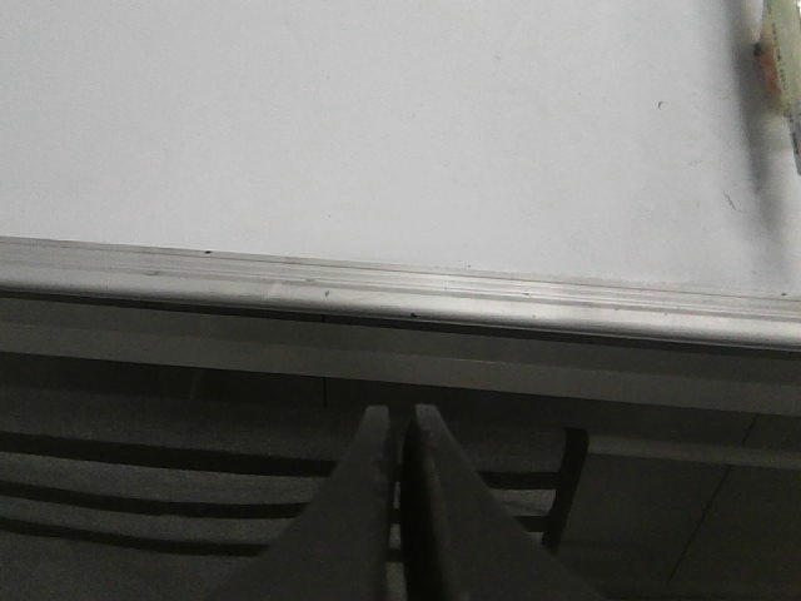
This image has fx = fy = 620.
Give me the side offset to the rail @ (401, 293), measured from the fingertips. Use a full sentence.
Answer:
The side-to-side move that centers the gripper on the rail @ (401, 293) is 2 millimeters right.
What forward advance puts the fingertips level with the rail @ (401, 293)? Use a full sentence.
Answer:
Counting only the direction the gripper points, the rail @ (401, 293) is ahead of the jaw tips by 122 millimeters.
